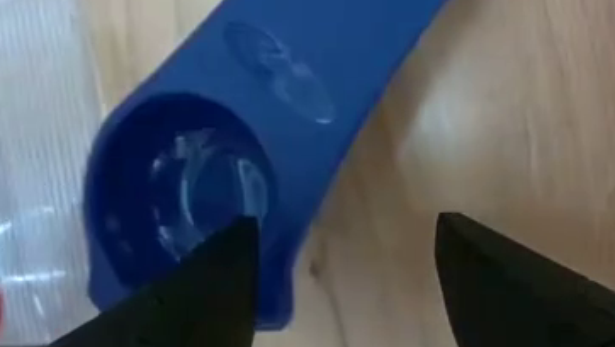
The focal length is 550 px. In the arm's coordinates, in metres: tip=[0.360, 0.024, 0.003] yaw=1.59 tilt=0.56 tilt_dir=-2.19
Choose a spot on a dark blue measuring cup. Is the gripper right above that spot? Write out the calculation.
Dark blue measuring cup: pixel (306, 87)
Going straight down, the gripper lands at: (367, 228)
Error right in the image ~ -0.004 m
Error up in the image ~ 0.030 m
Image right, in the arm's axes = (cos(yaw), sin(yaw)) = (cos(1.59), sin(1.59)) = (-0.019, 1.000)
Image up, in the arm's axes = (-sin(yaw), cos(yaw)) = (-1.000, -0.019)
Move = error right * image right + error up * image up = -0.004 * (-0.019, 1.000) + 0.030 * (-1.000, -0.019) = (-0.030, -0.005) m
Goal = tip + move = (0.360, 0.024) + (-0.030, -0.005) = (0.330, 0.019) m
Distance to move = sqrt((-0.030)**2 + (-0.005)**2) = 0.030 m
Lined up (within 0.02 m)? 0.030 >= 0.02, so no
